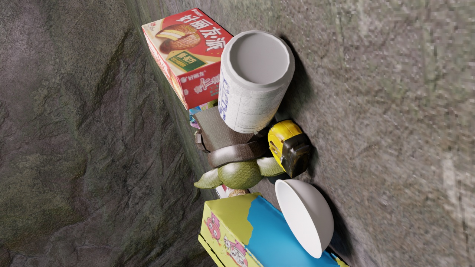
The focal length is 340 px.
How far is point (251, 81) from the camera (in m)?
0.371
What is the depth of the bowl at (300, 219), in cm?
45.0
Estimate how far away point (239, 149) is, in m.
0.485
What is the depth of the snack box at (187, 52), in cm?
56.0
